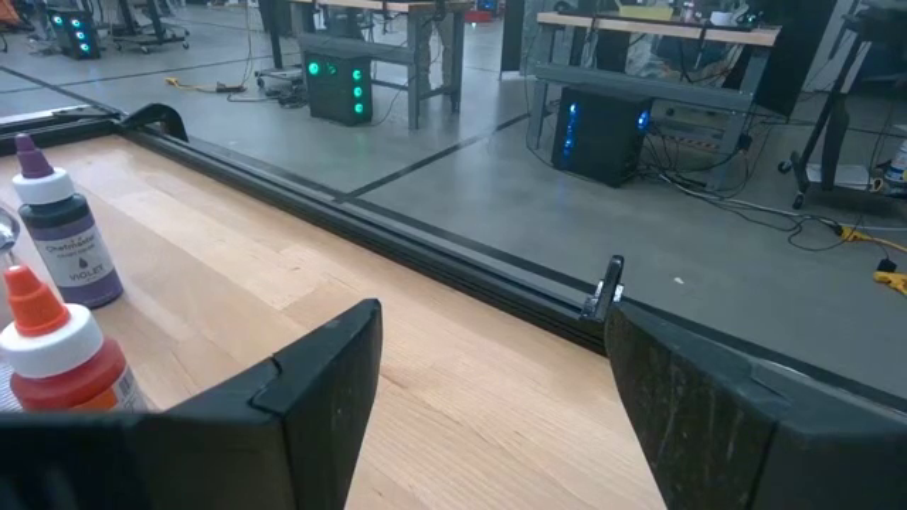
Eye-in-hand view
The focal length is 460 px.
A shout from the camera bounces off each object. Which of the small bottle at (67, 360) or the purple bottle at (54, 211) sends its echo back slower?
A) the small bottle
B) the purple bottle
B
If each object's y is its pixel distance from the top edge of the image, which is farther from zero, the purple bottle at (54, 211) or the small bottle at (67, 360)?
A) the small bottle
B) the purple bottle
A
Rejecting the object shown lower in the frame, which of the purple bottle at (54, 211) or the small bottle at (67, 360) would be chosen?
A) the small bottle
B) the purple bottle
B
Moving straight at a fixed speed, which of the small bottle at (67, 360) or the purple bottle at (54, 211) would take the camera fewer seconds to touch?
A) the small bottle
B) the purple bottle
A
